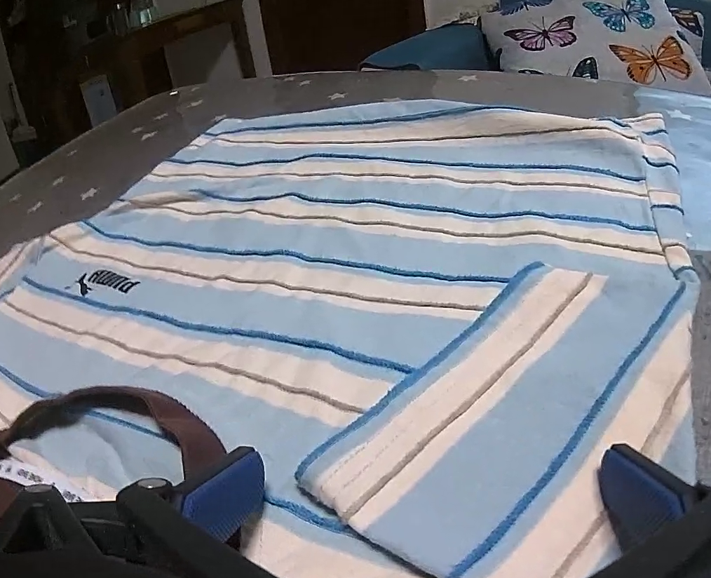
- the surface at (x=245, y=64) z-depth: 2556 mm
- the surface at (x=74, y=355) z-depth: 244 mm
- the surface at (x=561, y=329) z-depth: 188 mm
- the surface at (x=23, y=73) z-depth: 3648 mm
- the surface at (x=134, y=274) z-depth: 305 mm
- the surface at (x=601, y=298) z-depth: 198 mm
